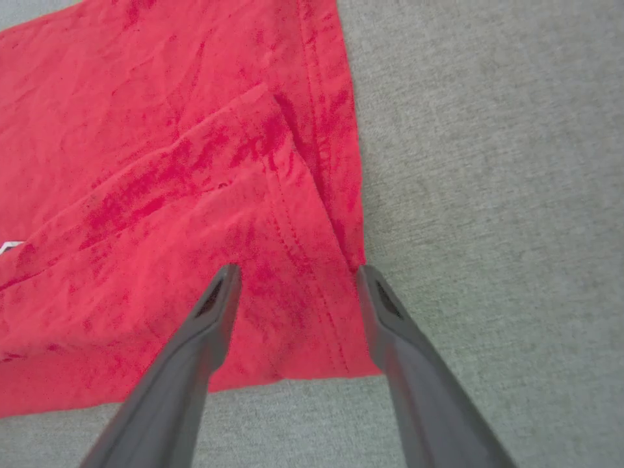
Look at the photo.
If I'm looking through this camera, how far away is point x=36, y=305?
141 millimeters

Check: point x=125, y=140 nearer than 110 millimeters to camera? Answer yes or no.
no

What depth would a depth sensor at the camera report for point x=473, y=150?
121 millimeters

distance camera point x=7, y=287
149 millimeters

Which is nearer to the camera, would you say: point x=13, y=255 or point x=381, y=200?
point x=381, y=200

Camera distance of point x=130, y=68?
152 millimeters

